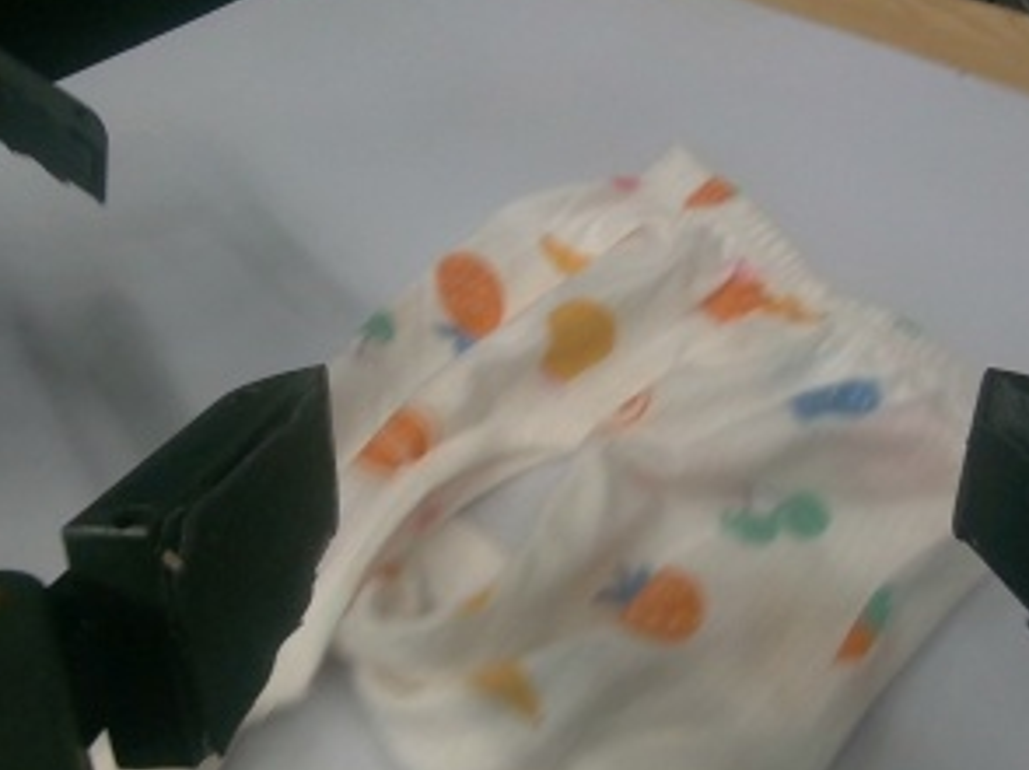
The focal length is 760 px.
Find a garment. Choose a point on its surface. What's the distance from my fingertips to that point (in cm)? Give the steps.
Where the fingertips would meet: at (629, 411), depth: about 11.2 cm
Garment: at (659, 638), depth: about 19.8 cm
Ahead = object depth - fingertip depth = 19.8 - 11.2 = 8.6 cm
Right of the fingertips: about 1.5 cm
Down from the fingertips: about 6.4 cm
Total distance = sqrt(ahead^2 + right^2 + down^2) = sqrt(8.6^2 + 1.5^2 + 6.4^2) = 10.8 cm
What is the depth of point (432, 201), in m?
0.330
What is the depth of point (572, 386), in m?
0.239
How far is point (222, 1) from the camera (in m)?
0.514
